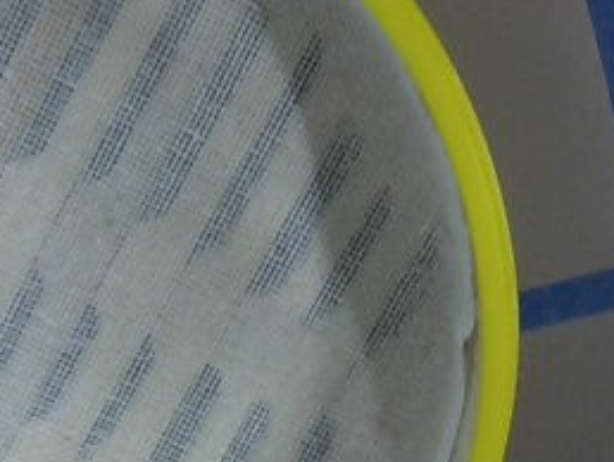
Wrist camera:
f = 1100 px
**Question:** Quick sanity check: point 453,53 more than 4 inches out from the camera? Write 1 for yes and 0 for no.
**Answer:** 1

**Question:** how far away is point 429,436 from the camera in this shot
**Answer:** 9.4 inches

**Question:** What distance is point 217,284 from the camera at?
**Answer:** 9.4 inches

